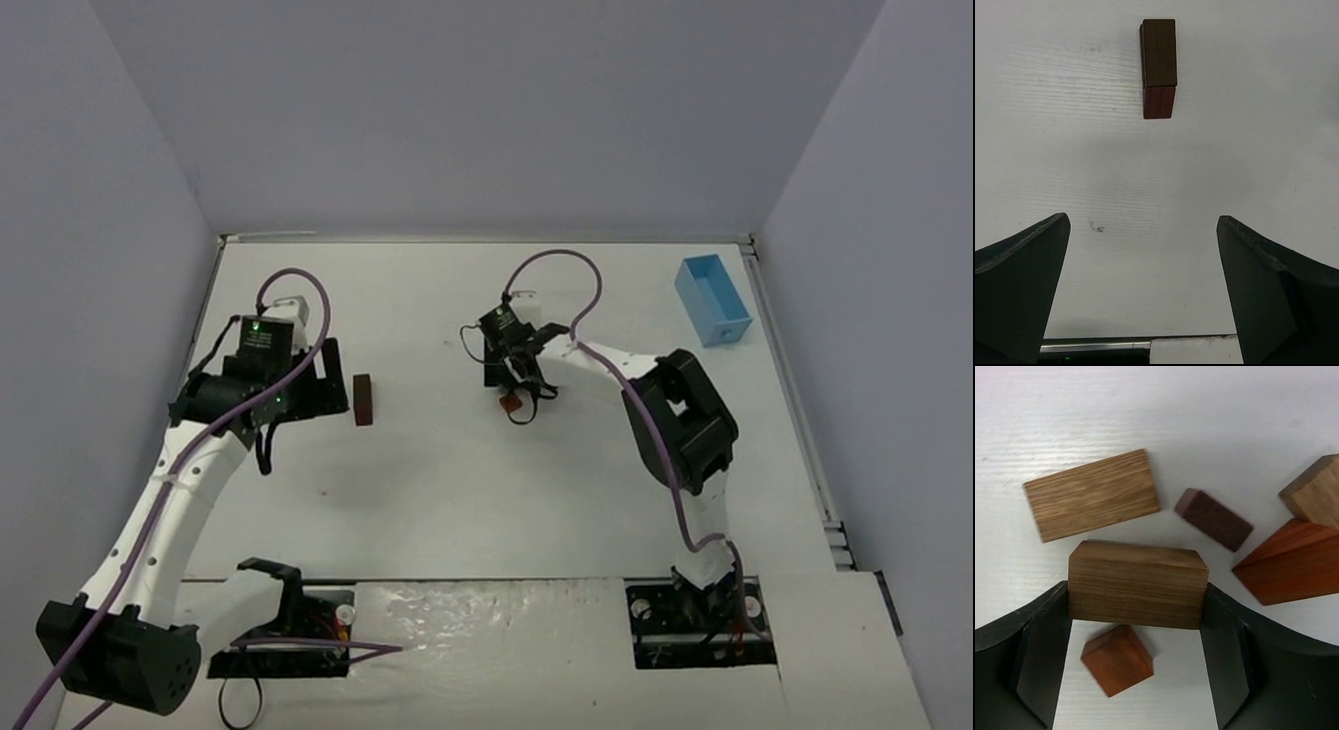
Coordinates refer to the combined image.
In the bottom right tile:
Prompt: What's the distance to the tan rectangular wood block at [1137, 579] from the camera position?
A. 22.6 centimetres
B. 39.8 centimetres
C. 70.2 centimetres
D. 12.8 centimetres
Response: D

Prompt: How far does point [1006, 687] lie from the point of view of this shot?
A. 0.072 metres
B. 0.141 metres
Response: A

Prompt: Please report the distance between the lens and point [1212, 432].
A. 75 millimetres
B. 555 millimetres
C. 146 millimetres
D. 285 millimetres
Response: C

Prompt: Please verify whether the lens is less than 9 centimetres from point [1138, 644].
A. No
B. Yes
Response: A

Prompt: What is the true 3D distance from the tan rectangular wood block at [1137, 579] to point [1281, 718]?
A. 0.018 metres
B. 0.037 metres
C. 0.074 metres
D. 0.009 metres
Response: C

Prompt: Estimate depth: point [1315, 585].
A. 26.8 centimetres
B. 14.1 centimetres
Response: B

